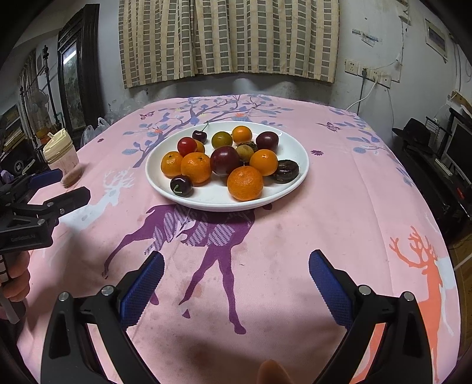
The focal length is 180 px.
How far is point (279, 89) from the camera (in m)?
0.926
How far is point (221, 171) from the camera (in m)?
0.230
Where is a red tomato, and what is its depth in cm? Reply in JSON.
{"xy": [185, 146], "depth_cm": 24.5}
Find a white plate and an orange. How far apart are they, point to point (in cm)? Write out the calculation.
White plate: at (212, 196), depth ~ 23.6 cm
Orange: at (264, 160), depth ~ 22.2 cm
Difference across the image ~ 8.1 cm
Depth difference = 23.6 - 22.2 = 1.4 cm
Distance = sqrt(difference across the image**2 + depth difference**2) = sqrt(8.1**2 + 1.4**2) = 8.2 cm
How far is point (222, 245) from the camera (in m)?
0.189
